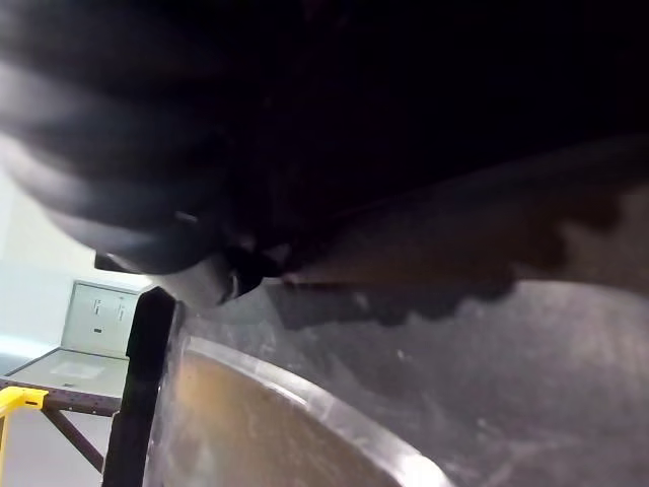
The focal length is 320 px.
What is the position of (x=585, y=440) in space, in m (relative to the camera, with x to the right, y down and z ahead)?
(0.055, 0.036, 0.064)

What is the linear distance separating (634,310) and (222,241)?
88mm

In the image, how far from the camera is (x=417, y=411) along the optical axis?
0.094 metres

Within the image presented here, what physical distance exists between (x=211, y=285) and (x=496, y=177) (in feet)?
0.261

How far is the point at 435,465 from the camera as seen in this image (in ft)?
0.286

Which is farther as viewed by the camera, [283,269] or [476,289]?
[283,269]

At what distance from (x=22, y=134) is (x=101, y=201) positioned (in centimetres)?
1.6

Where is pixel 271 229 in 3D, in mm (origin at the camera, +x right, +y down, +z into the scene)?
(-12, -9, 102)

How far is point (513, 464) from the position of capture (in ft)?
0.241

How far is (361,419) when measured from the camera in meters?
0.108

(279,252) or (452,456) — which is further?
(279,252)

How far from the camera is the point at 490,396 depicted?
0.259 feet

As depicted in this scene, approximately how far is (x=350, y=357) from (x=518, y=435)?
0.173 ft

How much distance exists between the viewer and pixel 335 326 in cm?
10.9

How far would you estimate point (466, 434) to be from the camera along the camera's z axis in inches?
3.23

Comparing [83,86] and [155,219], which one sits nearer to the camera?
[83,86]

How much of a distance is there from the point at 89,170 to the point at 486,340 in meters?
0.094

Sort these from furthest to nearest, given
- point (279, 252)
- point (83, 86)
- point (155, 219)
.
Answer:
1. point (279, 252)
2. point (155, 219)
3. point (83, 86)

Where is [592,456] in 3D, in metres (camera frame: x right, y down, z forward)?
(0.056, 0.039, 0.062)

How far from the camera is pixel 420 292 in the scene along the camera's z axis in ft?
0.254

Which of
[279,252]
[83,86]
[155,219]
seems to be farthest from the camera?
[279,252]

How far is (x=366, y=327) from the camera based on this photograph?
0.323 feet
